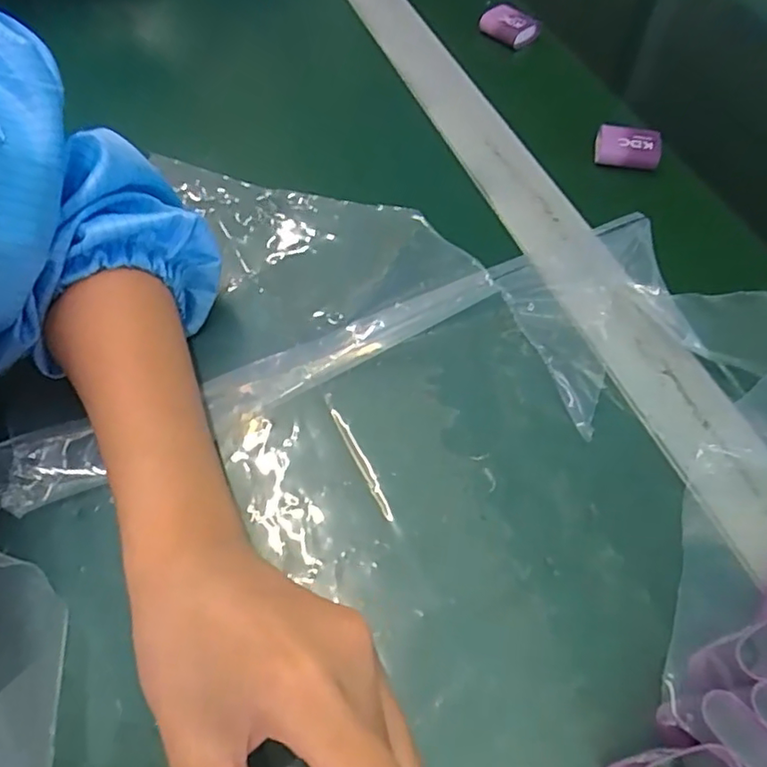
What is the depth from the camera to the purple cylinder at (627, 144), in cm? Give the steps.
Edges: (594, 143), (662, 151)
Real size parallel to the image plane ~ 5.0 cm
Size in pixels = sqrt((662 - 594)**2 + (151 - 143)**2) = 68 px
Focal length ~ 600 px
Depth = focal length * real size / size in pixels = 600 * 5.0 / 68 = 44.1 cm
